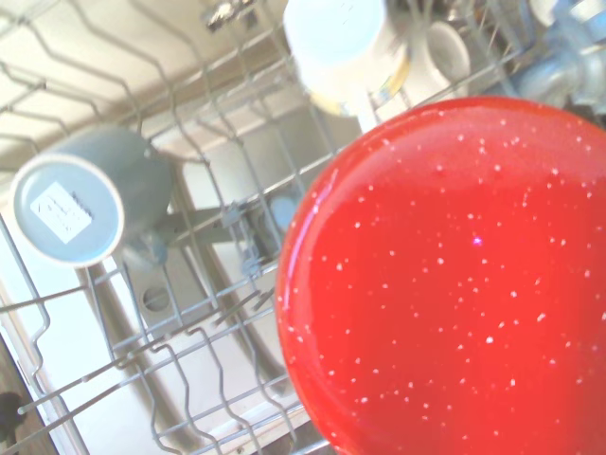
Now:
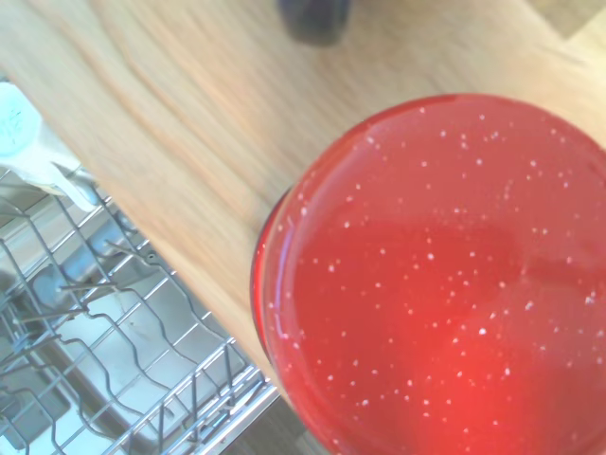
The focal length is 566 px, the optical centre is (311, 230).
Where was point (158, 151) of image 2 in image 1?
out of view
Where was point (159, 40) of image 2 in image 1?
out of view
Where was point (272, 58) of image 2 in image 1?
out of view
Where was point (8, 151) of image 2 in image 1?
[326, 55]
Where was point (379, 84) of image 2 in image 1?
out of view
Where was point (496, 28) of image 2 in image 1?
out of view
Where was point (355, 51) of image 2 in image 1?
out of view
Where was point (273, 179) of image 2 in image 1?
out of view
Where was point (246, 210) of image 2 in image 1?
out of view
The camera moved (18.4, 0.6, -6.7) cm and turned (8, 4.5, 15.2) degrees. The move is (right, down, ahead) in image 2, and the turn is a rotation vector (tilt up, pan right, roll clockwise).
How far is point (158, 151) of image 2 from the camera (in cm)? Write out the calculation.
Match in image 1: out of view, so can't triangulate
Depth ≈ 20.8 cm
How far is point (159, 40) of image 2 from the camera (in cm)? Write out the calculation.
Match in image 1: out of view, so can't triangulate
Depth ≈ 21.0 cm
